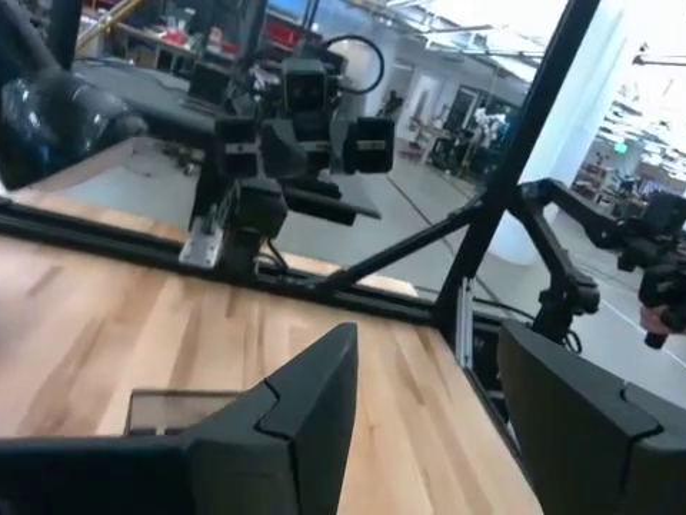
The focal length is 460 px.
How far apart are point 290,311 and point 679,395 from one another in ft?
8.917

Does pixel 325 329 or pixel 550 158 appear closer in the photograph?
pixel 325 329

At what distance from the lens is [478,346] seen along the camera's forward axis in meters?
0.834

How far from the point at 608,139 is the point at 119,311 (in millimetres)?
4418

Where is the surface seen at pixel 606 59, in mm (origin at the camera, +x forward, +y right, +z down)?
(3518, 2117, -1594)

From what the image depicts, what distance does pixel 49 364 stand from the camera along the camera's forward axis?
52.6 cm

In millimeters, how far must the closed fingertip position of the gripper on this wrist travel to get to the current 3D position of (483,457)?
502

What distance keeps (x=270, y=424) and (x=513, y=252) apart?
14.800 feet

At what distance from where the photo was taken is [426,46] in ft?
14.433

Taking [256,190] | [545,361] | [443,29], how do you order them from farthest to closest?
[443,29]
[256,190]
[545,361]

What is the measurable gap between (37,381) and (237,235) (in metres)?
0.305

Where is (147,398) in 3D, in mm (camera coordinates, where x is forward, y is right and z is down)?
(508, -205, 149)

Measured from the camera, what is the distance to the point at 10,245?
0.744m

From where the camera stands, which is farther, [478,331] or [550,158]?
[550,158]

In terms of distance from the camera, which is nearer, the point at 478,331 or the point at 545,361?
the point at 545,361

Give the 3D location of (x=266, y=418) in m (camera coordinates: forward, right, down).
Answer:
(0.063, -0.010, 0.022)

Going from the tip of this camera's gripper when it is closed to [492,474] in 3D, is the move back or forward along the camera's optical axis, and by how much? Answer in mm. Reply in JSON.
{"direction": "forward", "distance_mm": 401}

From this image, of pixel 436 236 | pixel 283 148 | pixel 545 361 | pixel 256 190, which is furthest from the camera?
pixel 436 236

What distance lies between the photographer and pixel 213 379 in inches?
22.18

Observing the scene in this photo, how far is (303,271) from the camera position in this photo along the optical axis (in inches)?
33.20

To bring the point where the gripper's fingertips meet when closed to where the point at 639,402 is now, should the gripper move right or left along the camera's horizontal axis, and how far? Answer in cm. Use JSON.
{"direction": "right", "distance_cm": 2.2}

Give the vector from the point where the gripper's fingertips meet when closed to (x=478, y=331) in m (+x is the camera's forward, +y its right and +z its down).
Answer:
(0.718, 0.227, 0.114)

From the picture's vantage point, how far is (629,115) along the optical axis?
12.720 ft

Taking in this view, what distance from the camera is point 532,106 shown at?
2.150ft

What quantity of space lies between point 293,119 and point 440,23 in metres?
4.457

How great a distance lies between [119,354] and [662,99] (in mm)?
4628

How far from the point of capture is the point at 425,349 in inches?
29.74
